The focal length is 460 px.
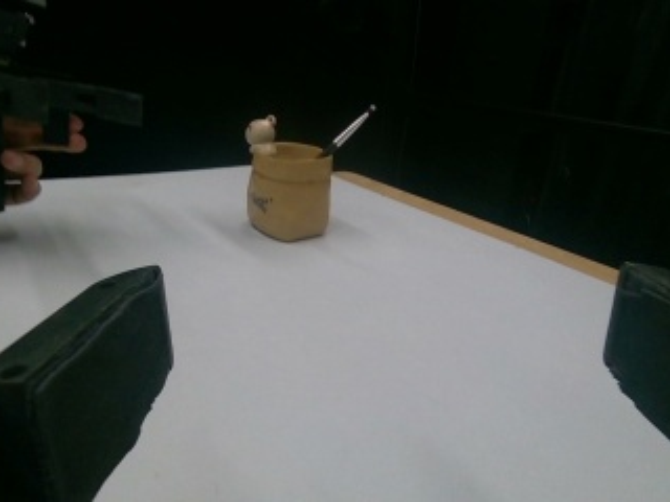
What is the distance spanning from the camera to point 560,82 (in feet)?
5.46

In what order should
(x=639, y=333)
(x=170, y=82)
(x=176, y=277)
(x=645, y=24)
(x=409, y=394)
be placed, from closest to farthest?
1. (x=639, y=333)
2. (x=409, y=394)
3. (x=176, y=277)
4. (x=170, y=82)
5. (x=645, y=24)

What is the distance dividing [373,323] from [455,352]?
5.6 cm

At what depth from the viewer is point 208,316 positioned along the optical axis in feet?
0.97

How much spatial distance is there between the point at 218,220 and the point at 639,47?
1.72m

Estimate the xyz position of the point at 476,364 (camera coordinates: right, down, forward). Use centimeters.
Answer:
(8.5, 6.9, 27.2)

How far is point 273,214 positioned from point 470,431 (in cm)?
26.0

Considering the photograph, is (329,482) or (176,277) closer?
(329,482)

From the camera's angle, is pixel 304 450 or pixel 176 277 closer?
pixel 304 450

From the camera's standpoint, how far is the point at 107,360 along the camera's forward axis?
0.07 metres

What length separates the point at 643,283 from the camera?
78 mm

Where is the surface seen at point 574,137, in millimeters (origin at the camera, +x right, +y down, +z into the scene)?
(835, -398, 1557)

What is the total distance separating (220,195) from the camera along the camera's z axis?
53.6cm

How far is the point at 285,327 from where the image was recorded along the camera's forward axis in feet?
0.96

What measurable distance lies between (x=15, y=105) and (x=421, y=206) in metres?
0.48

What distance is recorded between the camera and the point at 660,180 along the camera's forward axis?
1722 millimetres

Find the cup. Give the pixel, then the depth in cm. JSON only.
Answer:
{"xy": [289, 191], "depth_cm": 40.4}

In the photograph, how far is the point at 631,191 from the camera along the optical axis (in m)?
1.79
